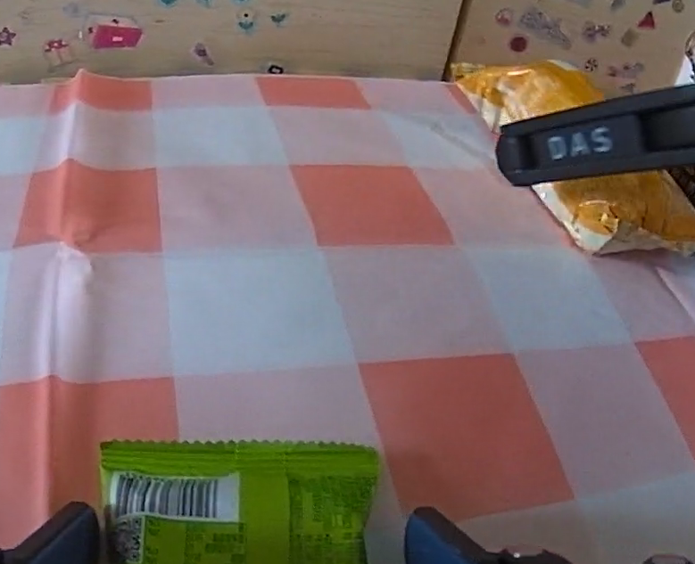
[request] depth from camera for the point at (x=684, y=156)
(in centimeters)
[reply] Close to 14.0 centimeters.
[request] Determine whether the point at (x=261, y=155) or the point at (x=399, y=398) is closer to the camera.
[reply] The point at (x=399, y=398) is nearer the lens.
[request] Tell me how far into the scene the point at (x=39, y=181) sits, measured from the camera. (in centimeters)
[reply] It's about 24.2 centimeters away.
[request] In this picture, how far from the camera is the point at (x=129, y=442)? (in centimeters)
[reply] 15.4 centimeters or so.
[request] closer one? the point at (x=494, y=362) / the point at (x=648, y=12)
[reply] Going with the point at (x=494, y=362).
